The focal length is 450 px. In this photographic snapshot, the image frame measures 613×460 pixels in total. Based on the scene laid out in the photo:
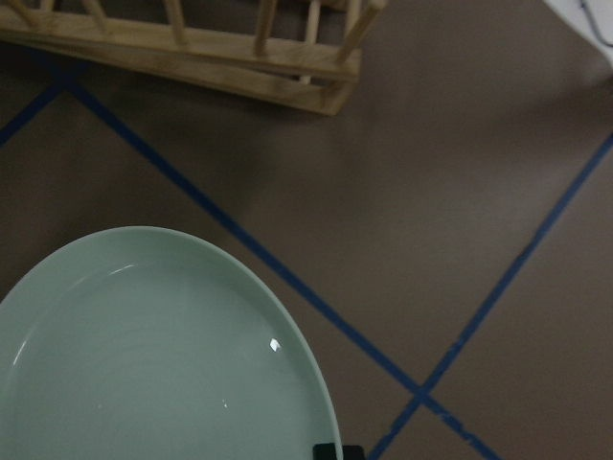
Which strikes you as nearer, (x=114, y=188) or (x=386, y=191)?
(x=114, y=188)

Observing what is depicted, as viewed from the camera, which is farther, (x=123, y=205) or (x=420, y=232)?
(x=420, y=232)

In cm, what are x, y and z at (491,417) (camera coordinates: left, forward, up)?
(-16.1, 38.7, -16.1)

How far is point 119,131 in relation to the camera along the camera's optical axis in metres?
0.363

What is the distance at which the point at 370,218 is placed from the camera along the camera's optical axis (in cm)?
38.4

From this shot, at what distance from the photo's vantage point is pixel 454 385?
1.263 feet

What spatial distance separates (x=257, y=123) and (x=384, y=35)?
143 millimetres

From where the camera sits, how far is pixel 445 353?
0.387m

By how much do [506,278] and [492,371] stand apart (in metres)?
0.083

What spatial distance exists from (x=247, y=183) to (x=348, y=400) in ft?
0.649

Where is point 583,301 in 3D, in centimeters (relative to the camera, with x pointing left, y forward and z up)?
(-25.7, 41.3, -6.4)

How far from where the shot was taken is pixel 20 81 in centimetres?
35.8

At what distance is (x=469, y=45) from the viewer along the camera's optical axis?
41.6 centimetres

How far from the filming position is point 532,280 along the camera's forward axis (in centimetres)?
40.6

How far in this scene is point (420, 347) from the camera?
38.3 centimetres

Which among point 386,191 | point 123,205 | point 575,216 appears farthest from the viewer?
point 575,216

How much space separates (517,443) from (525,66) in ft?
1.131

